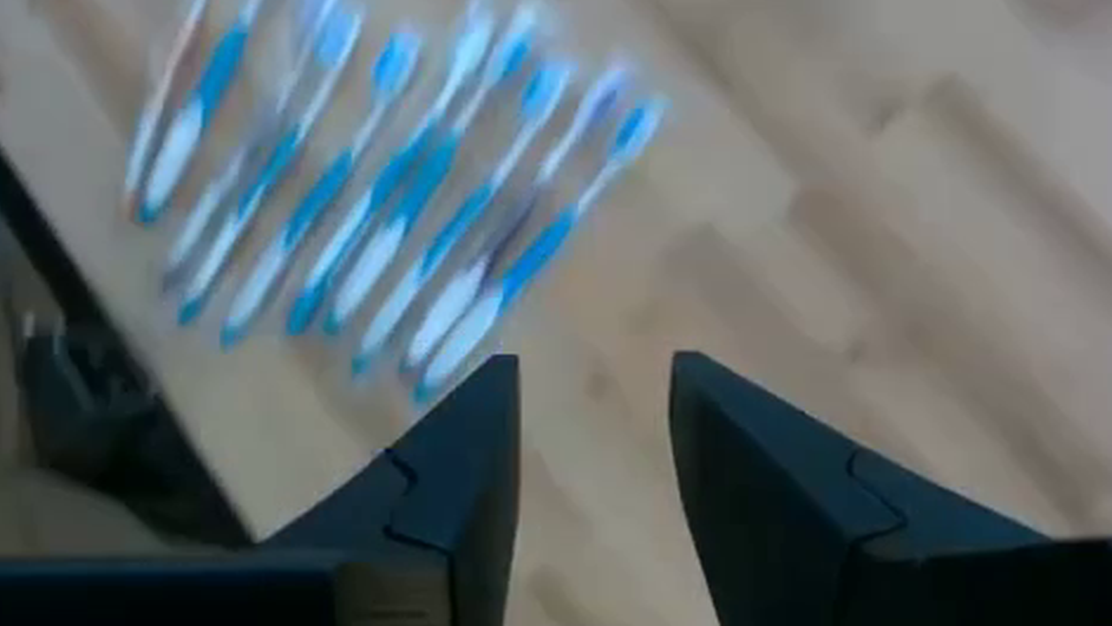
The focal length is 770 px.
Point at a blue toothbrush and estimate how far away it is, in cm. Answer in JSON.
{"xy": [501, 294], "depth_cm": 37.1}
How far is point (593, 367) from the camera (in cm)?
36.9
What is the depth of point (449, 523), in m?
0.06
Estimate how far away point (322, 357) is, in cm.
38.5
